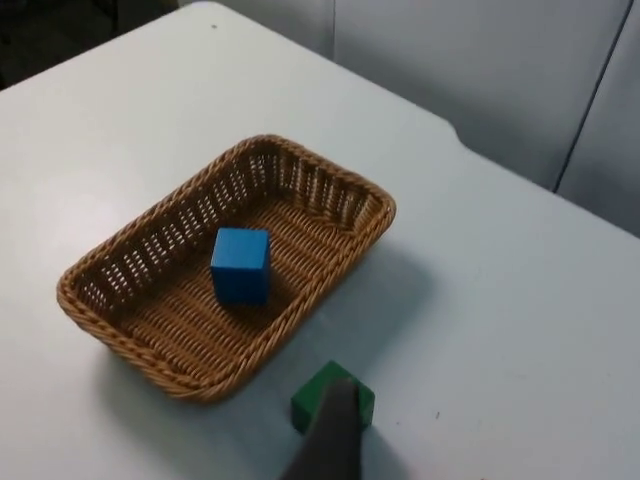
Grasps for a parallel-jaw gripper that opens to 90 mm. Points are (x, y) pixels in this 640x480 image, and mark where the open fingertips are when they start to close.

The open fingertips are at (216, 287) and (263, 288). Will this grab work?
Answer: No

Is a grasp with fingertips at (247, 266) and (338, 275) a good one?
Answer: No

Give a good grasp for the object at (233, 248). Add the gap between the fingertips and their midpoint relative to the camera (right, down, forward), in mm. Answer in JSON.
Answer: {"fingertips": [[206, 267], [279, 271]], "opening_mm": 72, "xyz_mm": [-74, 12, 595]}

